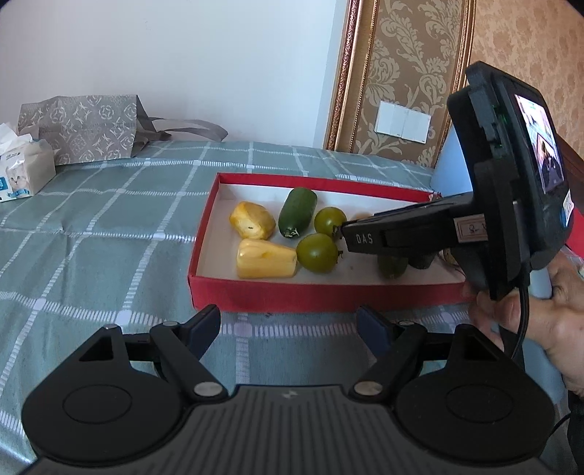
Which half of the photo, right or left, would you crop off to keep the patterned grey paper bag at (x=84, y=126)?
right
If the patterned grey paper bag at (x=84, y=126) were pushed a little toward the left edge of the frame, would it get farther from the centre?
yes
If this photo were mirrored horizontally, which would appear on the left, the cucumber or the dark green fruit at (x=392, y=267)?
the dark green fruit
